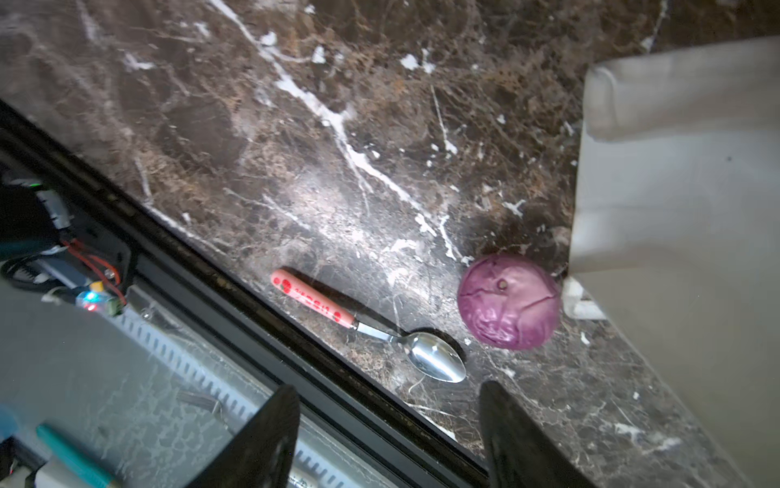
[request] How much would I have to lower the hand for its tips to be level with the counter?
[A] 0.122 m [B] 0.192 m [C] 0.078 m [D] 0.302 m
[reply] A
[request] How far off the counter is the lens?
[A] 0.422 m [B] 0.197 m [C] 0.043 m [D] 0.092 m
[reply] B
